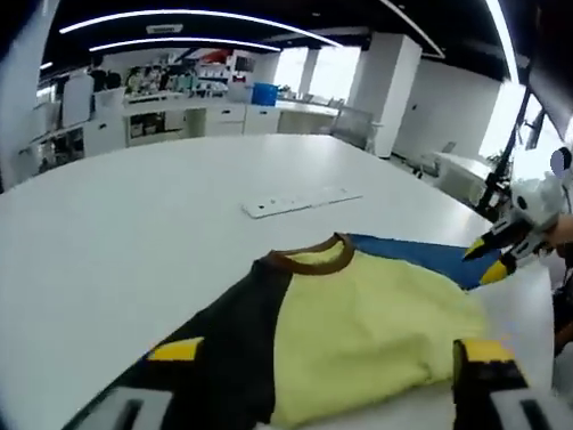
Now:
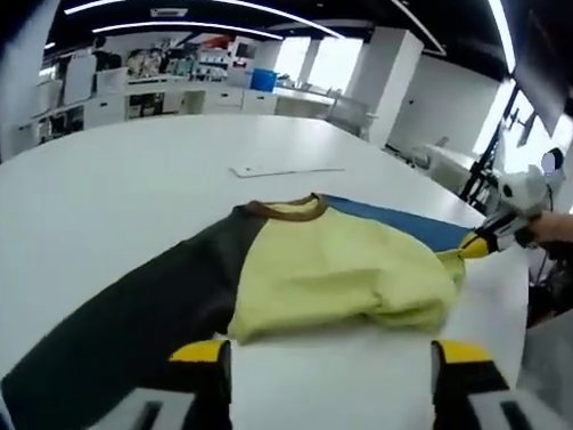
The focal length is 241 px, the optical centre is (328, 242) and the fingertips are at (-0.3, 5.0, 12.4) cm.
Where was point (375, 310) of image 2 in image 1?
[424, 383]
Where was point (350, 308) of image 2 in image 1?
[397, 385]
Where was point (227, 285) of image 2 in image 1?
[261, 369]
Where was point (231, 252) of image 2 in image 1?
[259, 324]
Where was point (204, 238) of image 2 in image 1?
[224, 307]
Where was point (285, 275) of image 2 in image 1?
[322, 349]
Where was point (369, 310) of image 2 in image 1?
[418, 383]
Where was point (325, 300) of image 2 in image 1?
[368, 376]
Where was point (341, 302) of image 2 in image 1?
[386, 378]
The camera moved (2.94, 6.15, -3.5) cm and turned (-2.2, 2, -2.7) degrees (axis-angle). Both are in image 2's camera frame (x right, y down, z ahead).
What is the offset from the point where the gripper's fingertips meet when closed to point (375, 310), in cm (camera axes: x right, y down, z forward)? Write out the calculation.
Match in image 1: (424, 383)
Lens distortion: too large to triangulate
Depth ≈ 23.4 cm
Right of the camera ≈ 4.7 cm
Down from the camera ≈ 6.9 cm
From the fingertips = (right, down, depth) − fingertips = (4.7, 6.9, 23.4) − (-0.3, 5.0, 12.4) = (5.0, 1.9, 11.0) cm
Would closing now pinch that exact spot? no
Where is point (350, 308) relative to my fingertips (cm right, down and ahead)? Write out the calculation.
Match in image 1: (397, 385)
Lens distortion: too large to triangulate
Depth ≈ 22.8 cm
Right of the camera ≈ 2.1 cm
Down from the camera ≈ 6.4 cm
From the fingertips = (right, down, depth) − fingertips = (2.1, 6.4, 22.8) − (-0.3, 5.0, 12.4) = (2.4, 1.4, 10.4) cm
Would closing now pinch that exact spot? no
